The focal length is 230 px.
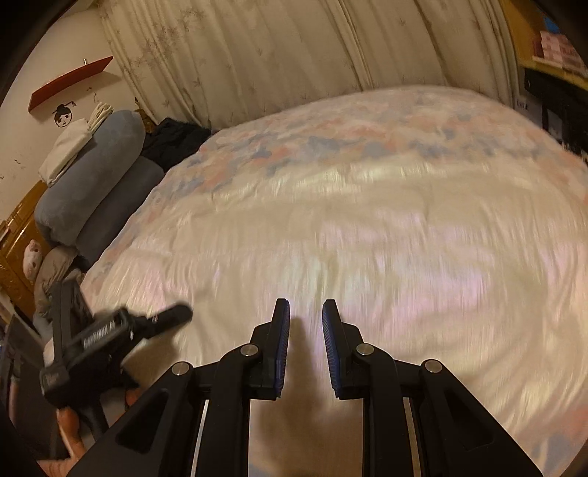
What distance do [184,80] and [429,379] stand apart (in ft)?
6.911

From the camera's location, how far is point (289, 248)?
0.221 meters

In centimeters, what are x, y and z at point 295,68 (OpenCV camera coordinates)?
(-1.9, -119.3, 116.3)

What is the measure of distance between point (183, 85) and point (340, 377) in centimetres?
209.4

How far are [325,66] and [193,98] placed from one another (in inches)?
42.04

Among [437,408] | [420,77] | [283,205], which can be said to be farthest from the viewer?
[420,77]

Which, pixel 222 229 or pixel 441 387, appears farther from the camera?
pixel 222 229

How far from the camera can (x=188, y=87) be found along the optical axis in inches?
52.65

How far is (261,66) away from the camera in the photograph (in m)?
1.182

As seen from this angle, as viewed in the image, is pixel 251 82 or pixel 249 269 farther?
pixel 251 82

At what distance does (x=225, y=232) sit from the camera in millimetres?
279

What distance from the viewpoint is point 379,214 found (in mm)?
210

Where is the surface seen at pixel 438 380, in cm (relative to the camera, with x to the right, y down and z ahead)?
(4.6, 4.4, 5.4)

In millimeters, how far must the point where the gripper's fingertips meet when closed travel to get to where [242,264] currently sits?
117

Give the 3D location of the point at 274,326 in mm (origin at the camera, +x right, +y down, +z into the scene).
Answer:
(-11, 36, 97)

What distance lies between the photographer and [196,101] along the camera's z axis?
1421 mm

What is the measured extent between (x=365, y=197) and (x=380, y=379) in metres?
0.210

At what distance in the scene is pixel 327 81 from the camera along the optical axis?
1197 mm

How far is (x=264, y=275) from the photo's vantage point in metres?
0.209

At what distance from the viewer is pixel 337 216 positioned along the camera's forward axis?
22.9 centimetres

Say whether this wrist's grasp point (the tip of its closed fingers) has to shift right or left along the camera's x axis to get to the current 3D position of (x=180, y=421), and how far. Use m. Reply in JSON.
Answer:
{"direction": "left", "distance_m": 0.036}

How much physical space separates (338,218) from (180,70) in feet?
6.537

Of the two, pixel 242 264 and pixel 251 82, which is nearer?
pixel 242 264

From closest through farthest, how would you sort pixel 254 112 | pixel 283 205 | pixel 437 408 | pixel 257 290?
pixel 437 408
pixel 257 290
pixel 283 205
pixel 254 112

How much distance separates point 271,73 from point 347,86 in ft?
1.748

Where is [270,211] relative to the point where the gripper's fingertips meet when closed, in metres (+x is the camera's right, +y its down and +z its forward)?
(-0.037, -0.080, 0.152)

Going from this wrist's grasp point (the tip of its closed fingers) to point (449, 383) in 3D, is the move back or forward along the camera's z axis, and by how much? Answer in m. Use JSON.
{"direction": "back", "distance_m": 0.078}
